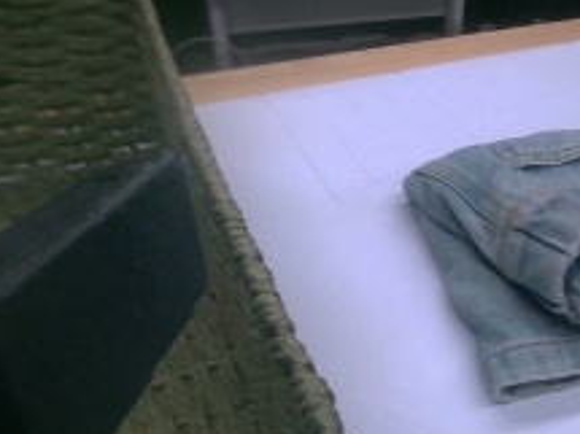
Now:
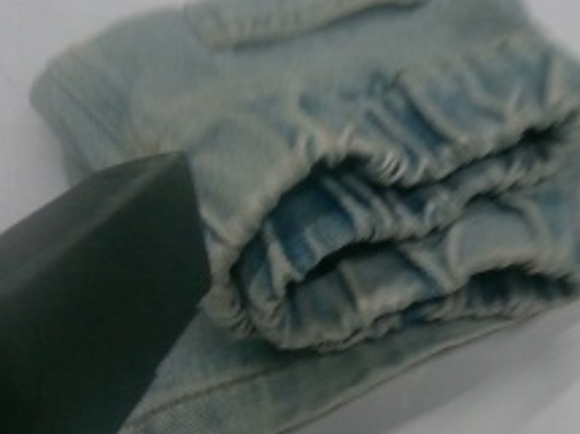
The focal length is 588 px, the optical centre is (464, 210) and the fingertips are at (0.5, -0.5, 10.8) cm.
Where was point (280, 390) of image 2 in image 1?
[573, 352]
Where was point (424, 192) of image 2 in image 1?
out of view
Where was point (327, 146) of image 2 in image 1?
out of view
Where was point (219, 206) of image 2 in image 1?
[563, 236]
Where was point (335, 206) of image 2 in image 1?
out of view
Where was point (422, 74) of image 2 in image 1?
out of view
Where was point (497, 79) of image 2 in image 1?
out of view
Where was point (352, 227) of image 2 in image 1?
out of view
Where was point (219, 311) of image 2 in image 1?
[557, 291]
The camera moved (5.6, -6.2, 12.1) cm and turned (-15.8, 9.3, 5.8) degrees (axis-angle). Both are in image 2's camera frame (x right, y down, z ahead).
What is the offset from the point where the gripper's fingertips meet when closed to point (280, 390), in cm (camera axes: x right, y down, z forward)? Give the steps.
Match in image 1: (573, 352)
Lens distortion: small
With the camera's turn undone = (573, 352) rotated by (15.8, -9.3, -5.8) degrees = (480, 180)
Disparity in y = 180 - 390 = -210 px
Pixels from centre = 180 - 210 = -30 px
Depth = (focal length * move down - pixels from centre * move ahead) / disparity = (588 * (-6.2) - (-30) * 12.1) / (-210) = (-3645.6 - (-363)) / (-210) = -3282.6 / (-210) = 15.6 cm
Right of the camera = (x - centre x) * depth / focal length = (280 - 464) * 15.6 / 588 = -4.9 cm
Down from the camera = (y - centre y) * depth / focal length = (390 - 210) * 15.6 / 588 = 4.8 cm
Offset = (right, down, depth) - fingertips = (-4.9, 4.8, 15.6) - (0.5, -0.5, 10.8) = (-5.4, 5.3, 4.8) cm
Between the fingers? no
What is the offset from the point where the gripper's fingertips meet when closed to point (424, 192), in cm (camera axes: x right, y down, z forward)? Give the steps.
Match in image 1: out of view, so can't triangulate
Depth ~ 15.9 cm
Right of the camera = (x - centre x) * depth / focal length = (424 - 464) * 15.9 / 588 = -1.1 cm
Down from the camera = (y - centre y) * depth / focal length = (192 - 210) * 15.9 / 588 = -0.5 cm
Offset = (right, down, depth) - fingertips = (-1.1, -0.5, 15.9) - (0.5, -0.5, 10.8) = (-1.6, 0.0, 5.1) cm
Between the fingers? no
